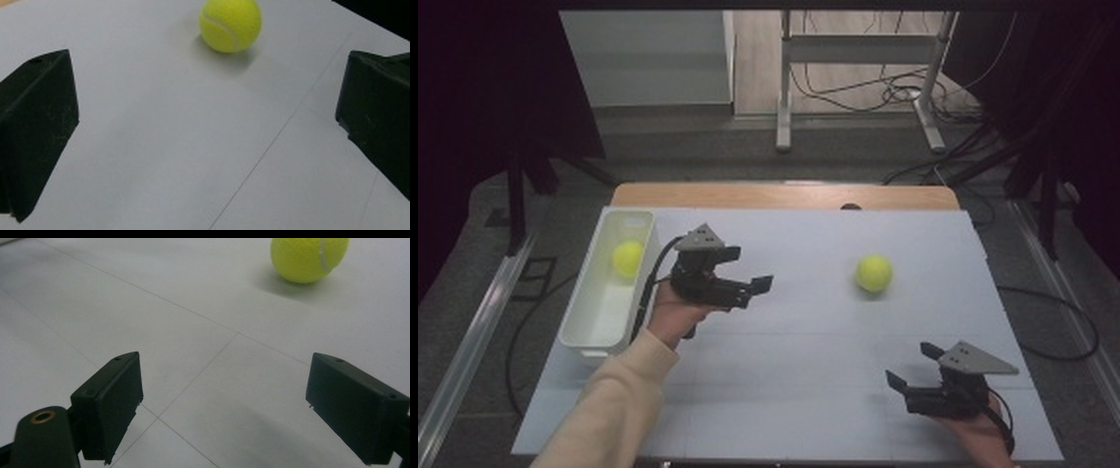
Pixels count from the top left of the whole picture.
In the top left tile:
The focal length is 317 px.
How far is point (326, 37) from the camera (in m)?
0.426
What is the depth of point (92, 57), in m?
0.311
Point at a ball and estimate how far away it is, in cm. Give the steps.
Pixel: (230, 21)
Edge pixels: (200, 21), (261, 21)
Apparent size = 261 − 200 = 61 px
Physical size ≈ 6.3 cm
Distance from the camera = focal length × physical size ÷ apparent size = 317 × 6.3 ÷ 61 = 32.7 cm
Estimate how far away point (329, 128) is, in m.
0.317
